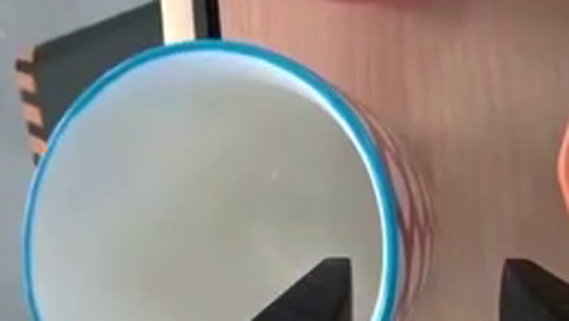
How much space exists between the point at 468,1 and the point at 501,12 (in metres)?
0.012

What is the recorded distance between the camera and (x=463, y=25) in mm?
231

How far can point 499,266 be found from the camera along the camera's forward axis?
222 mm

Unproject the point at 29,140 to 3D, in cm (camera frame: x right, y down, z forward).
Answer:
(-45.8, -3.6, 136.8)

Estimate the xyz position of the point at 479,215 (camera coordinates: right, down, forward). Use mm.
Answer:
(63, 18, 226)

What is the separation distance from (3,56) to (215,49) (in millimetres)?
1370

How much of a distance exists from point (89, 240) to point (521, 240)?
0.135 m

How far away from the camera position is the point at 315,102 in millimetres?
137

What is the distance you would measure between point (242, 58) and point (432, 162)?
0.368 ft

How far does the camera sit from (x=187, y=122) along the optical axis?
0.481 feet

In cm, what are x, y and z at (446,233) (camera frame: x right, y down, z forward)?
(5.3, 2.4, 22.9)

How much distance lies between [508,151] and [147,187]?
0.407 ft

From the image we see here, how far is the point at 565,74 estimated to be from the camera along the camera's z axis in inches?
8.60

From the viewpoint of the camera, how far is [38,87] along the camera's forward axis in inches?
53.33

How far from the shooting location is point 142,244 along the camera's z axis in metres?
0.149

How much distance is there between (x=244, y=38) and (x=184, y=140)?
0.119 m

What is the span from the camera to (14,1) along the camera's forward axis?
1399mm

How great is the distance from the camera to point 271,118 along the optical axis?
144mm
